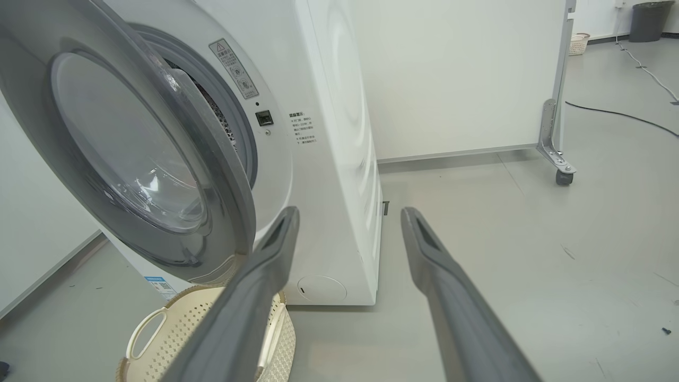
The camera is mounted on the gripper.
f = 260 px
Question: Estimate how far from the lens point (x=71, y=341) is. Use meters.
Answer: 0.678 metres.

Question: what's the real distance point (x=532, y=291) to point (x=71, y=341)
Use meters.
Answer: 1.169 metres.

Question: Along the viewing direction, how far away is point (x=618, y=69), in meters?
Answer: 1.446 metres.

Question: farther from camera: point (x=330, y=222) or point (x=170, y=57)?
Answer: Point (x=330, y=222).

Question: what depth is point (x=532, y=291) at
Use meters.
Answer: 0.528 metres.

